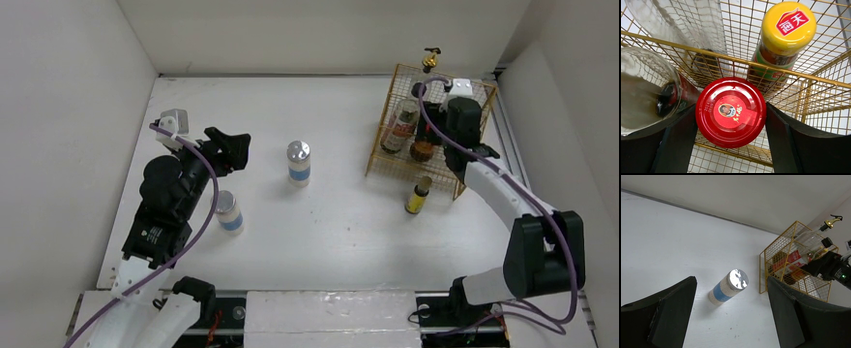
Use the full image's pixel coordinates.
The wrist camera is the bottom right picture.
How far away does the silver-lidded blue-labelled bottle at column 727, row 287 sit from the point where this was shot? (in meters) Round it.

The camera is 0.36 m from the silver-lidded blue-labelled bottle at column 727, row 287.

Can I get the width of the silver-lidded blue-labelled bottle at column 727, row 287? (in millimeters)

About 56 mm across.

